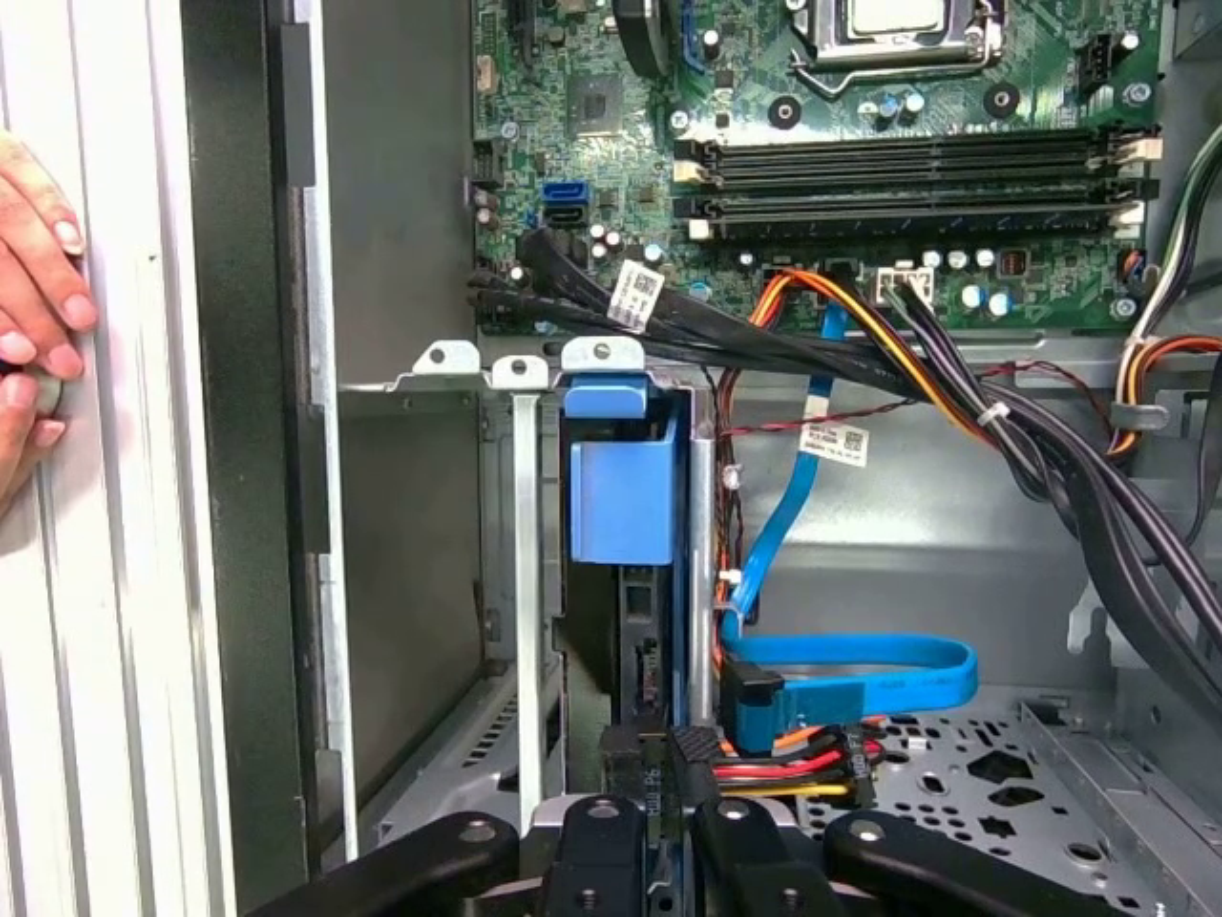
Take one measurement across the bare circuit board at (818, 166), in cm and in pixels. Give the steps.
Real size ~ 23.8 cm
Endpoints: (476, 166), (1146, 166)
Size in pixels = 1146 - 476 = 670 px
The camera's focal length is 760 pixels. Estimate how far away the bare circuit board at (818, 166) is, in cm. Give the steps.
Distance = focal length * real size / size in pixels = 760 * 23.8 / 670 = 27.0 cm
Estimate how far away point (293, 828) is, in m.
0.165
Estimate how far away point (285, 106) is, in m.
0.152
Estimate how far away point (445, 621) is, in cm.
27.9
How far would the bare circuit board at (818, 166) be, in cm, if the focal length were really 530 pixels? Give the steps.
Distance = focal length * real size / size in pixels = 530 * 23.8 / 670 = 18.8 cm
